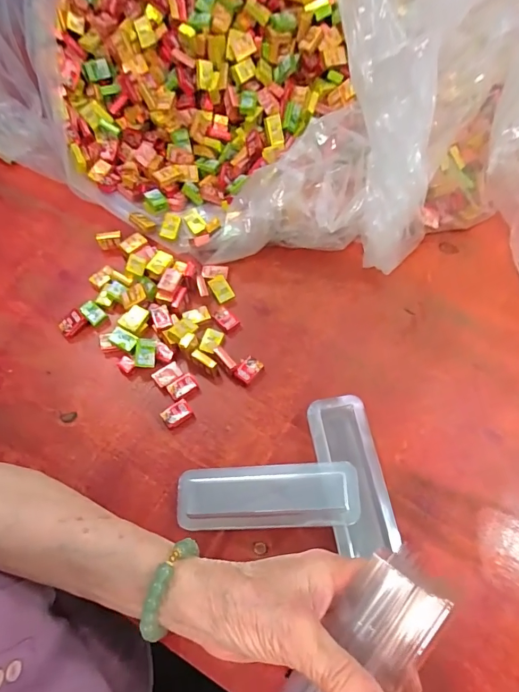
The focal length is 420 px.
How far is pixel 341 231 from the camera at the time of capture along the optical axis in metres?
0.45

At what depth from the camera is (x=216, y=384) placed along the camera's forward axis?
38.2 cm

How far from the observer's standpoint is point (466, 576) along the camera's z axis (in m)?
0.29

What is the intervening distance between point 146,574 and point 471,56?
49.8 cm

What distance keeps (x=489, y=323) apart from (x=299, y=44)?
36.7 centimetres

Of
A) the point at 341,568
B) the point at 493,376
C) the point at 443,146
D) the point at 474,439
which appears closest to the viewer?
the point at 341,568

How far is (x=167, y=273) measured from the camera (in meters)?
0.42

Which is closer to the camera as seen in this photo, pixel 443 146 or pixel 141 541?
pixel 141 541

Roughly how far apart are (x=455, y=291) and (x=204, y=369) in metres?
0.27

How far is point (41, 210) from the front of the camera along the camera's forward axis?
0.51 metres

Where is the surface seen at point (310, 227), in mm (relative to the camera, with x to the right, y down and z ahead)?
(52, -112, 443)

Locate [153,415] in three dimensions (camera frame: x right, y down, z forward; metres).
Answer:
(-0.093, 0.066, 0.361)

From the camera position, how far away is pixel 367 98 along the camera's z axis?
13.06 inches

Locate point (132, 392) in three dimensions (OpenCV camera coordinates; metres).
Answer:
(-0.115, 0.047, 0.377)

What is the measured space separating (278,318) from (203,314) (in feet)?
0.25

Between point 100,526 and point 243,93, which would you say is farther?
point 243,93

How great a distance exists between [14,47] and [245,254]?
1.118 feet

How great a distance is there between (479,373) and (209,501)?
27.4 cm

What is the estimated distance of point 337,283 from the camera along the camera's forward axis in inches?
17.46

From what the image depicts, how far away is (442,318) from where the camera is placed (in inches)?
16.51

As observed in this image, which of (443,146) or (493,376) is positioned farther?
(443,146)

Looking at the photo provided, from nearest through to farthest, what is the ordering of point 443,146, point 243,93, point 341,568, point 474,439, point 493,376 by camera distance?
point 341,568 → point 474,439 → point 493,376 → point 443,146 → point 243,93

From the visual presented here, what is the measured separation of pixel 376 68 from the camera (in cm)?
32.5
